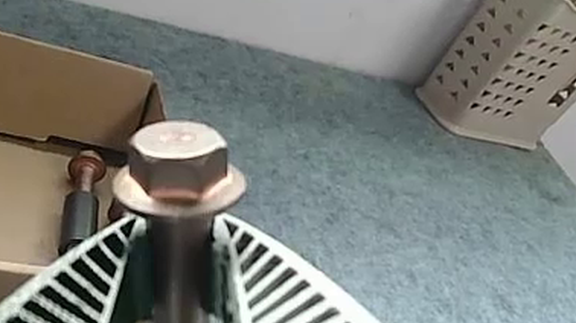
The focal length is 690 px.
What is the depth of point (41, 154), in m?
0.380
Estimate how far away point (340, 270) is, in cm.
42.8
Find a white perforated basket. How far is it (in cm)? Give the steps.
Location: (529, 52)
Edge pixels: (473, 138), (570, 3)
Apparent size = √((570 - 473)² + (138 - 3)²) = 166 px
Real size ≈ 15.4 cm
Depth = focal length × real size / apparent size = 690 × 15.4 / 166 = 64.0 cm
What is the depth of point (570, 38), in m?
0.631
